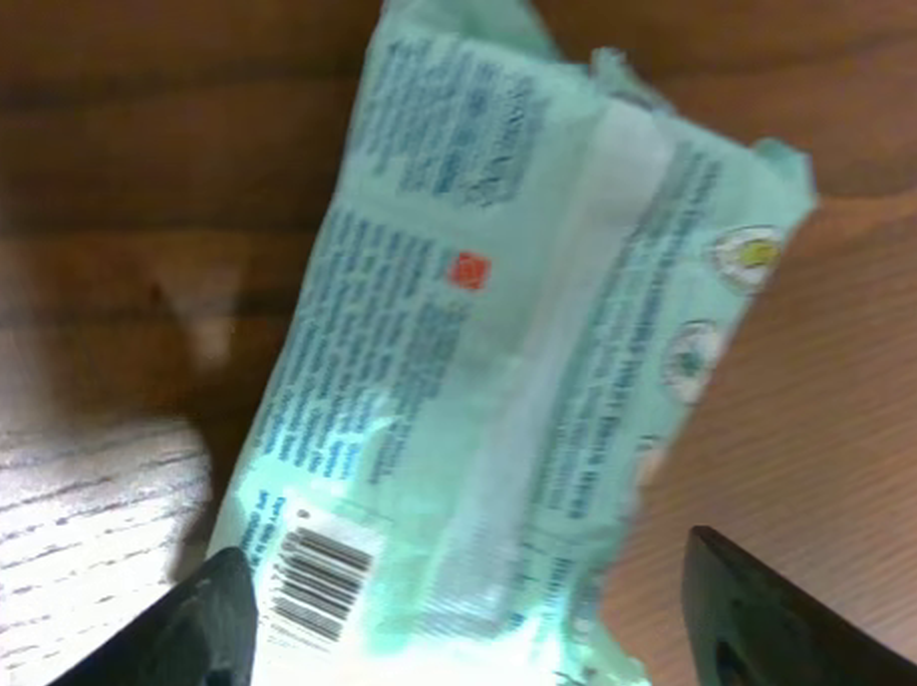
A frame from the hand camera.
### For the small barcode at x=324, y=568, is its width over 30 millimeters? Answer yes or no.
No.

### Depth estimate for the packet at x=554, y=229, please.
Roughly 94 millimeters.

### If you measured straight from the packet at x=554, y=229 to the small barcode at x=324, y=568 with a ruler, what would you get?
Roughly 63 millimeters.

